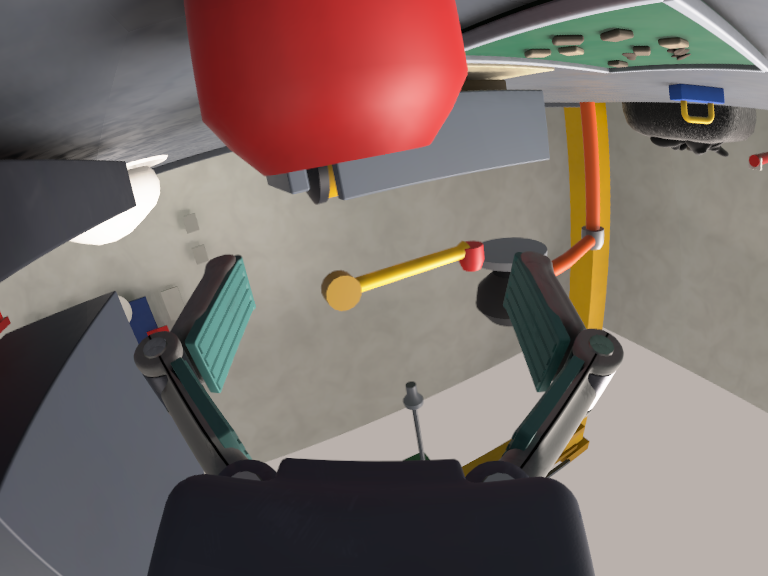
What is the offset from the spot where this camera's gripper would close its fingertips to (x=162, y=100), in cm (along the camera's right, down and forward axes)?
(-14.9, -12.4, 6.9)

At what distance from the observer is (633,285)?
15.625 feet

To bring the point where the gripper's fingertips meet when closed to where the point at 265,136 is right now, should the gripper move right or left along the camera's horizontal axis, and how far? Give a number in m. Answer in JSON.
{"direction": "left", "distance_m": 0.025}

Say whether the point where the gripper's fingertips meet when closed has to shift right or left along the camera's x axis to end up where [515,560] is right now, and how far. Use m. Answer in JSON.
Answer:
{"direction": "right", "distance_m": 0.021}

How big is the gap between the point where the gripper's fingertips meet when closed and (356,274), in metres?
3.82

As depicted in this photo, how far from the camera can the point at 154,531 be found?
202mm

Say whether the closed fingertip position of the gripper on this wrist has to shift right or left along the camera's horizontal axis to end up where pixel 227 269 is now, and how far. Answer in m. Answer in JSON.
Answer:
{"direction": "left", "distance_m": 0.051}

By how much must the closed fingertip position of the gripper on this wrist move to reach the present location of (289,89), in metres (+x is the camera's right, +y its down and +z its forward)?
(-0.017, -0.037, -0.067)

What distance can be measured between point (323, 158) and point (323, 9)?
0.115ft

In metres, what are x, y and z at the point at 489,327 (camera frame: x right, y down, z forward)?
(1.431, 0.536, 4.983)

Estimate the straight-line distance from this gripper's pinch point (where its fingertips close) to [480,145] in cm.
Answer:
22.4

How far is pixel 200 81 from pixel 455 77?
0.07 meters

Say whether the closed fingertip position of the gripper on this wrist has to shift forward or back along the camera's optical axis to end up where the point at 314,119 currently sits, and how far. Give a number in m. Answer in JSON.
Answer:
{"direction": "back", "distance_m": 0.061}

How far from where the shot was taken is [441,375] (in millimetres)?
4888

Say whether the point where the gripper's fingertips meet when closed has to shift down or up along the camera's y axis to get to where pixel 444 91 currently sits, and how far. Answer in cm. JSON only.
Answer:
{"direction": "up", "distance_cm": 4.5}

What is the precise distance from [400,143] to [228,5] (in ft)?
0.18

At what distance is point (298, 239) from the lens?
357.8 centimetres

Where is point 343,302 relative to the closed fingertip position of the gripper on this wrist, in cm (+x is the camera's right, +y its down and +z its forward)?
(-3.7, 1.7, 22.7)

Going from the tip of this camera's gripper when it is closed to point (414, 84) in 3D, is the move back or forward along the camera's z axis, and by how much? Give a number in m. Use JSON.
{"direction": "back", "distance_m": 0.061}

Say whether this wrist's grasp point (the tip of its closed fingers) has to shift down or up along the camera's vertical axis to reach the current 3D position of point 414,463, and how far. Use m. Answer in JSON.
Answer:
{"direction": "down", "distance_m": 0.034}
